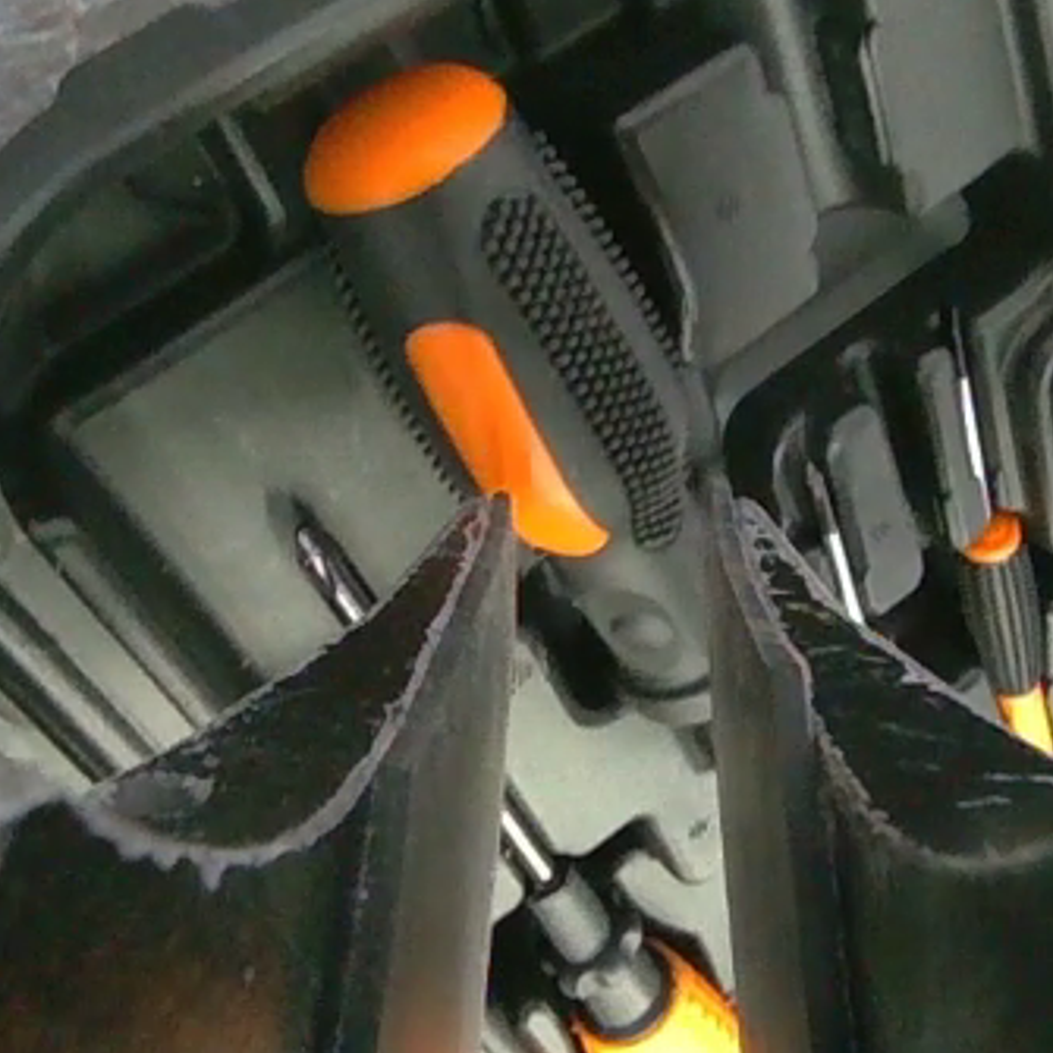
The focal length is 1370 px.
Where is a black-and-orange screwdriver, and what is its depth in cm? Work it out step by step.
Pixel: (491, 284)
Opposite edges: (450, 457), (656, 330)
Size in the image = √((656 − 450)² + (457 − 330)²) = 242 px
True size ≈ 2.8 cm
Depth = focal length × true size ÷ size in the image = 1370 × 2.8 ÷ 242 = 15.9 cm
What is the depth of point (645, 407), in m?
0.16
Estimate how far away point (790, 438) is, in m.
0.20
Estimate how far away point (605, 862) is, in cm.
22.0
